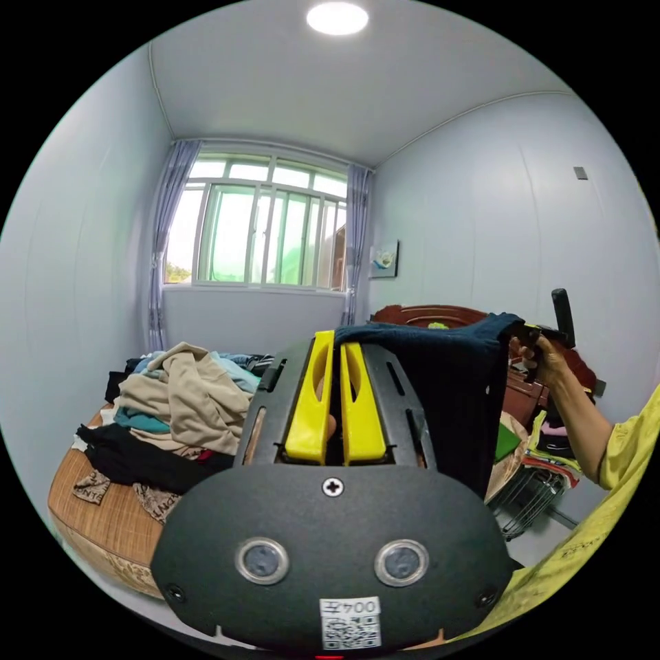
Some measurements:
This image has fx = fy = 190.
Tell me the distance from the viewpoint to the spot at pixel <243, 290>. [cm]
260.4 cm
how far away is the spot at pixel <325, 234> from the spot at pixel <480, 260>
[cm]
248.5 cm
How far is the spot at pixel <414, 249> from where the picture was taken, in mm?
2342 mm
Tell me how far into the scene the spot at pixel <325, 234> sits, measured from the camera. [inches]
122.6 in
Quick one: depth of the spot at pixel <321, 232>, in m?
3.076 m
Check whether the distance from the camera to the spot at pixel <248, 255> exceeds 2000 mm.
Yes
